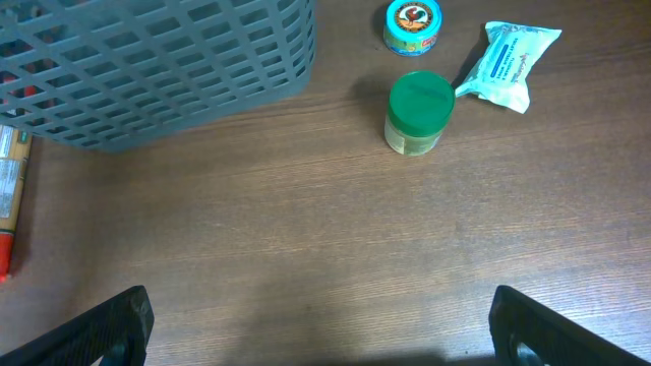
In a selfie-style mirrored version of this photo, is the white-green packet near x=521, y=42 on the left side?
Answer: yes
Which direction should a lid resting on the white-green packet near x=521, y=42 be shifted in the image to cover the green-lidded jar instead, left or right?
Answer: left
